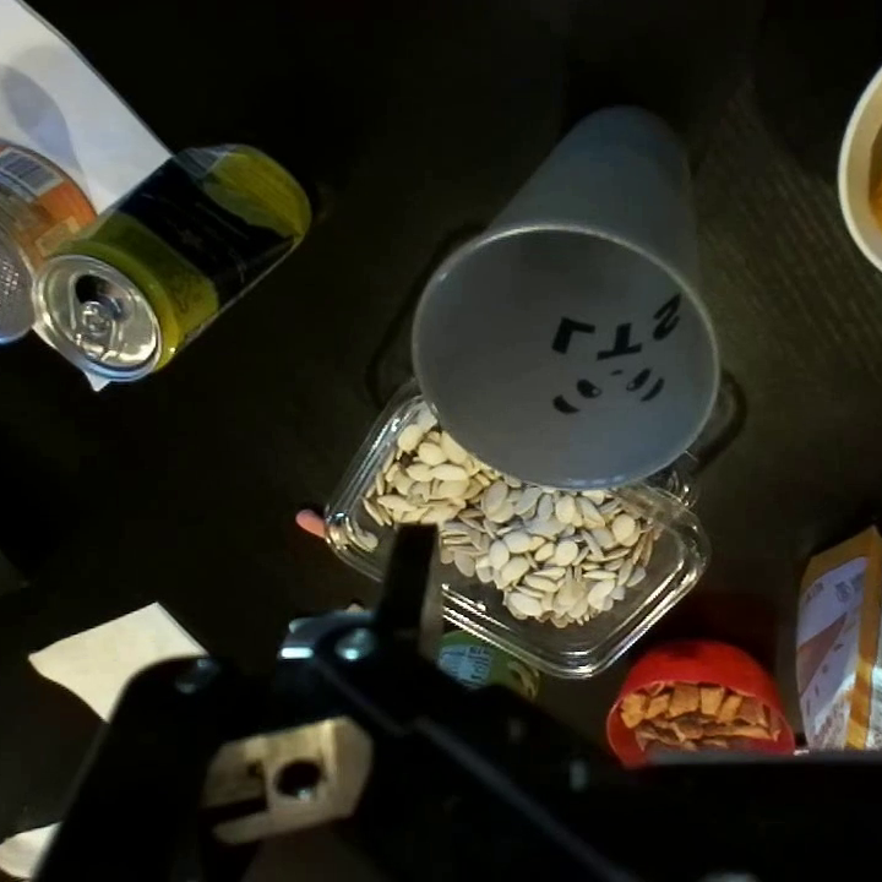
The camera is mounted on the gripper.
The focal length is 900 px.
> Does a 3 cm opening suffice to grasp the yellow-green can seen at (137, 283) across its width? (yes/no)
No
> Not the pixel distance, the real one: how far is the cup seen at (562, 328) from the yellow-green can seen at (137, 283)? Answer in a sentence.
I'd say 16.6 cm.
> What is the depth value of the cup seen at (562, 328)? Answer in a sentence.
I'd estimate 37.3 cm.
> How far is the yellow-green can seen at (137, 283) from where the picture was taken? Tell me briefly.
Around 33.9 cm.
